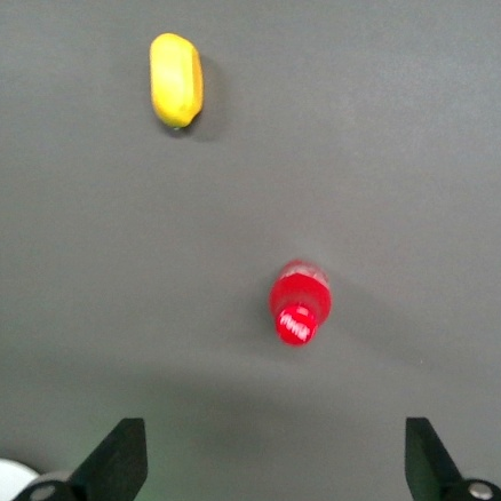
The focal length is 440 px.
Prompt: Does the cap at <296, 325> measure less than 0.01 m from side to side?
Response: no

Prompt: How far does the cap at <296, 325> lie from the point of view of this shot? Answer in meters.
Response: 0.280 m

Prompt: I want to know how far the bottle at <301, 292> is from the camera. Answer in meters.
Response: 0.310 m

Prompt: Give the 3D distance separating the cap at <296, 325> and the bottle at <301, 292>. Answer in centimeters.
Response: 3.6 cm

